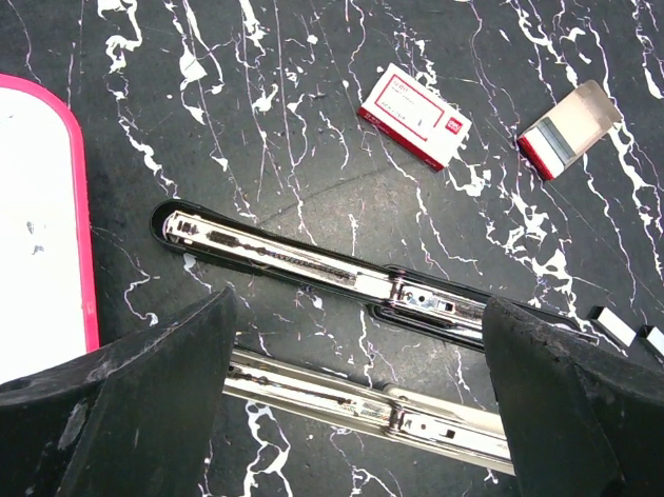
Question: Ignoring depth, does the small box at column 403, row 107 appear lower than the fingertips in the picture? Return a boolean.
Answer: false

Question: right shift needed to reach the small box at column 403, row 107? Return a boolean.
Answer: true

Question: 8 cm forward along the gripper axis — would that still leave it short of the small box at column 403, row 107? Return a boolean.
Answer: true

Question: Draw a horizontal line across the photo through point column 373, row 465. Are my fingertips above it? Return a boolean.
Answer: true

